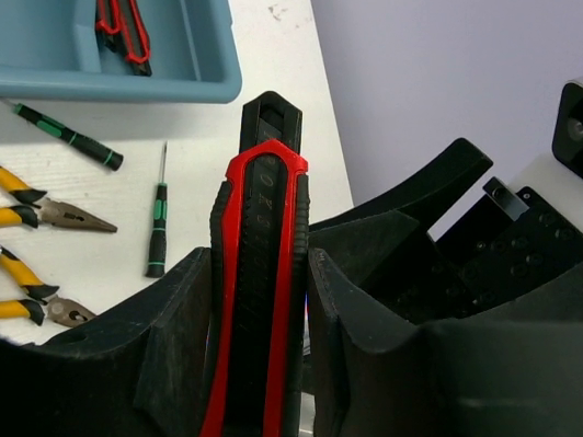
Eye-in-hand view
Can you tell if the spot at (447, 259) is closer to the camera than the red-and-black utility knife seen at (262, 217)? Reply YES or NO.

NO

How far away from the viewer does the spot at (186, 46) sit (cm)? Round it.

44 centimetres

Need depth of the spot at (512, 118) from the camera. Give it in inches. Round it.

23 inches

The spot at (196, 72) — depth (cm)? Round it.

43 centimetres

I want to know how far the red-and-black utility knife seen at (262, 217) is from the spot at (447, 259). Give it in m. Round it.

0.12 metres

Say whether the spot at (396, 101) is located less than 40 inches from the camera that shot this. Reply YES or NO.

YES

